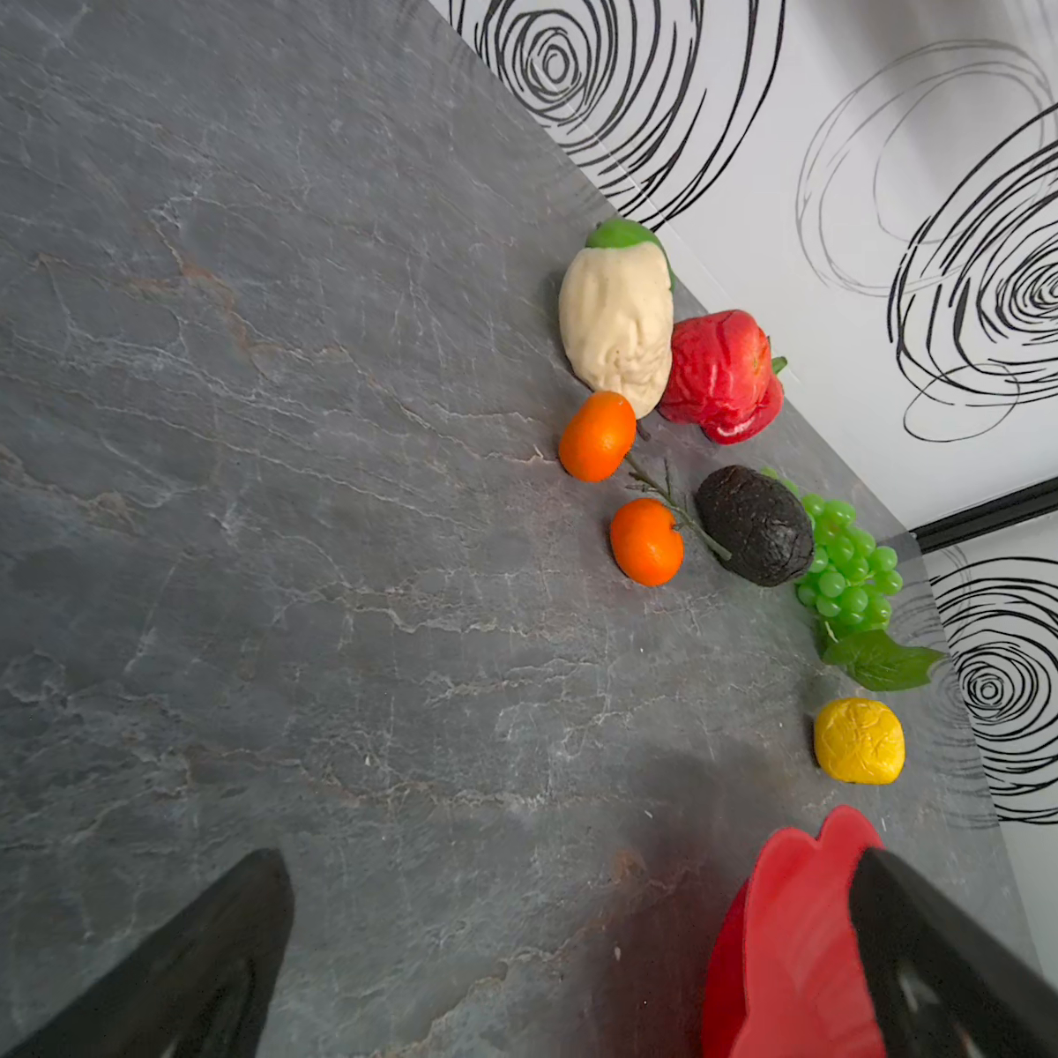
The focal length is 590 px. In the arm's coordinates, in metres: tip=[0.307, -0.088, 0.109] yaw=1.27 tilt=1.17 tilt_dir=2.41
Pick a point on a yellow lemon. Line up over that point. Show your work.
Yellow lemon: at (858, 729)
Where the gripper would land: (295, 894)
Offset right in the image ≈ 0.323 m
Offset up in the image ≈ 0.086 m
Image right, in the arm's axes = (cos(yaw), sin(yaw)) = (cos(1.27), sin(1.27)) = (0.296, 0.955)
Image up, in the arm's axes = (-sin(yaw), cos(yaw)) = (-0.955, 0.296)
Move = offset right × image right + offset up × image up = 0.323 × (0.296, 0.955) + 0.086 × (-0.955, 0.296) = (0.013, 0.334) m
New position = tip + move = (0.307, -0.088) + (0.013, 0.334) = (0.320, 0.246) m
Length of the move = √(0.013² + 0.334²) = 0.334 m
Already lined up (within 0.02 m)? 0.334 ≥ 0.02, so no
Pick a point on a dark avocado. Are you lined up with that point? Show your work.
Dark avocado: at (752, 516)
Where the gripper would land: (295, 894)
Offset right in the image ≈ 0.221 m
Offset up in the image ≈ 0.189 m
Image right, in the arm's axes = (cos(yaw), sin(yaw)) = (cos(1.27), sin(1.27)) = (0.296, 0.955)
Image up, in the arm's axes = (-sin(yaw), cos(yaw)) = (-0.955, 0.296)
Move = offset right × image right + offset up × image up = 0.221 × (0.296, 0.955) + 0.189 × (-0.955, 0.296) = (-0.115, 0.267) m
New position = tip + move = (0.307, -0.088) + (-0.115, 0.267) = (0.192, 0.179) m
Length of the move = √((-0.115)² + 0.267²) = 0.291 m
Lined up (within 0.02 m)? 0.291 ≥ 0.02, so no
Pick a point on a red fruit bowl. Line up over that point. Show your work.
Red fruit bowl: at (805, 964)
Where the gripper would land: (295, 894)
Offset right in the image ≈ 0.249 m
Offset up in the image ≈ -0.027 m
Image right, in the arm's axes = (cos(yaw), sin(yaw)) = (cos(1.27), sin(1.27)) = (0.296, 0.955)
Image up, in the arm's axes = (-sin(yaw), cos(yaw)) = (-0.955, 0.296)
Move = offset right × image right + offset up × image up = 0.249 × (0.296, 0.955) + (-0.027) × (-0.955, 0.296) = (0.099, 0.230) m
New position = tip + move = (0.307, -0.088) + (0.099, 0.230) = (0.406, 0.142) m
Length of the move = √(0.099² + 0.230²) = 0.250 m
Already lined up (within 0.02 m)? 0.250 ≥ 0.02, so no
